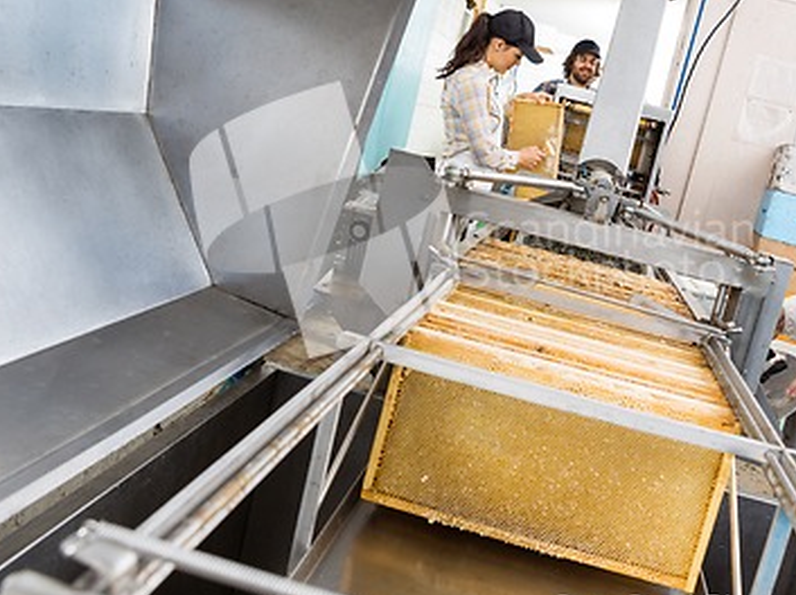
Can the hand, opened 0.05 metres, get around the metal support leg at pixel column 314, row 487? (Y/N)
=> Y
what depth is the metal support leg at pixel column 314, row 487 at
(in m)
=> ~1.49 metres
